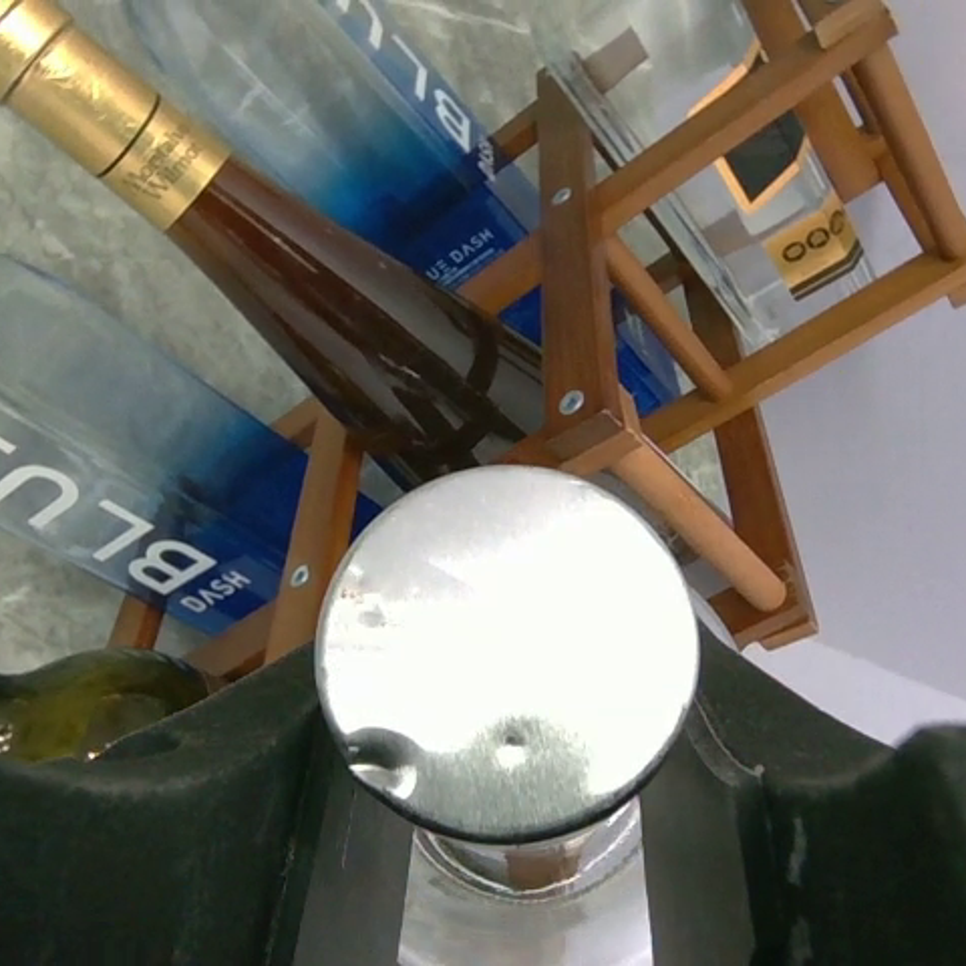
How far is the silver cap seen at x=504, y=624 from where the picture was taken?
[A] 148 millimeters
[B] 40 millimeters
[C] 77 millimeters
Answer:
[C] 77 millimeters
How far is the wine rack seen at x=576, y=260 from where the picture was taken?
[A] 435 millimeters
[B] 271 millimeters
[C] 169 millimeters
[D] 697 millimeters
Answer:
[B] 271 millimeters
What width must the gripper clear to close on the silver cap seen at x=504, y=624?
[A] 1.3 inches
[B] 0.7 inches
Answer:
[A] 1.3 inches
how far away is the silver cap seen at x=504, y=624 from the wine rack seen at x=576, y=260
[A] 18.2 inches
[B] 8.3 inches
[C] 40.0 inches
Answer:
[B] 8.3 inches
